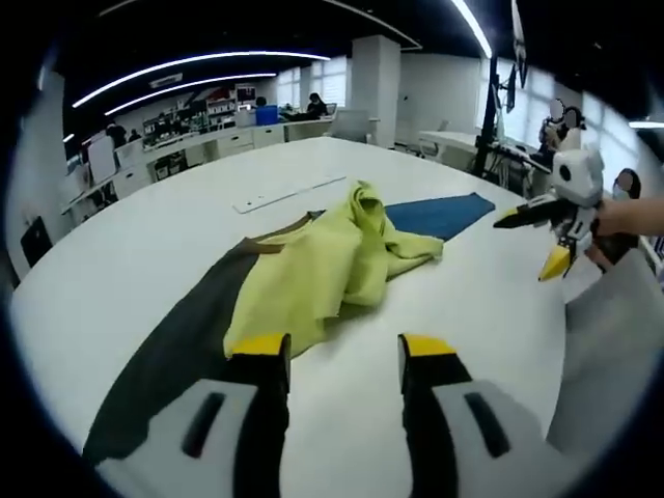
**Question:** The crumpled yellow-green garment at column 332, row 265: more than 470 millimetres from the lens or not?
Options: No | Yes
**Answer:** No

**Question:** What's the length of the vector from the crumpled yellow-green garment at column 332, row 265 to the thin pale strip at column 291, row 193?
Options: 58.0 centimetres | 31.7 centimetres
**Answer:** 31.7 centimetres

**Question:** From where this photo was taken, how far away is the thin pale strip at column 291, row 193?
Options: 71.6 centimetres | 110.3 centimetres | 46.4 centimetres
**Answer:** 46.4 centimetres

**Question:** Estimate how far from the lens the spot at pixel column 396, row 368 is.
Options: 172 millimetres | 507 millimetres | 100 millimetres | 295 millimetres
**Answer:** 172 millimetres

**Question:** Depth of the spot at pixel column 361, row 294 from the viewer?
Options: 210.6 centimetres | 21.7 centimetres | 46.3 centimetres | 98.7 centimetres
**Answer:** 21.7 centimetres

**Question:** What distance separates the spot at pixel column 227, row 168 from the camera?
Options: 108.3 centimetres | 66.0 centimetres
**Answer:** 66.0 centimetres

